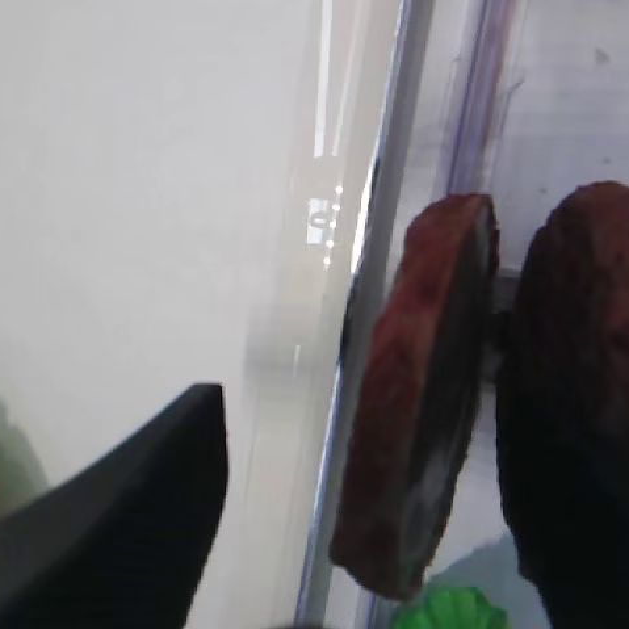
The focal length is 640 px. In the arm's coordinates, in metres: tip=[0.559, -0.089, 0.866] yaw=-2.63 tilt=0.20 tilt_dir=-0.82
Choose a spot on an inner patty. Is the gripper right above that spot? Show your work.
Inner patty: pixel (412, 391)
Where the gripper would land: (366, 425)
Offset right in the image: about 0.008 m
Offset up in the image: about 0.009 m
Image right, in the arm's axes = (cos(yaw), sin(yaw)) = (cos(-2.63), sin(-2.63)) = (-0.872, -0.490)
Image up, in the arm's axes = (-sin(yaw), cos(yaw)) = (0.490, -0.872)
Move = offset right * image right + offset up * image up = 0.008 * (-0.872, -0.490) + 0.009 * (0.490, -0.872) = (-0.003, -0.012) m
Goal = tip + move = (0.559, -0.089) + (-0.003, -0.012) = (0.556, -0.101) m
Length of the move = sqrt((-0.003)^2 + (-0.012)^2) = 0.012 m
Lined up (within 0.02 m)? 0.012 < 0.02, so yes
